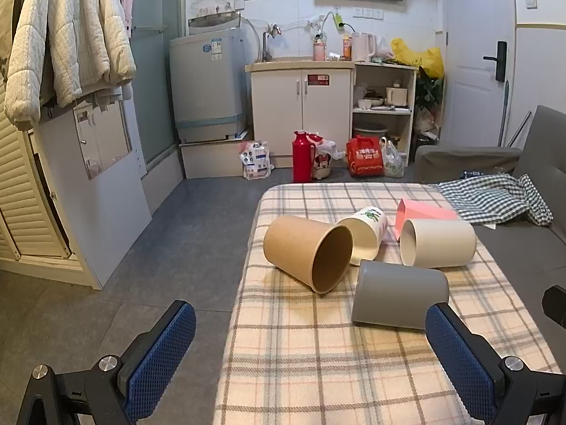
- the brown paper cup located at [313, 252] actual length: 116 millimeters
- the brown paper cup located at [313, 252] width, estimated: 74 millimeters
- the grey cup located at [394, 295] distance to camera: 264 millimeters
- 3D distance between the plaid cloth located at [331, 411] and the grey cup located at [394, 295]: 129 millimeters
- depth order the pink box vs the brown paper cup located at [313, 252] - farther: the pink box
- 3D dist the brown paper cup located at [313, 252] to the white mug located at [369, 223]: 101 millimeters
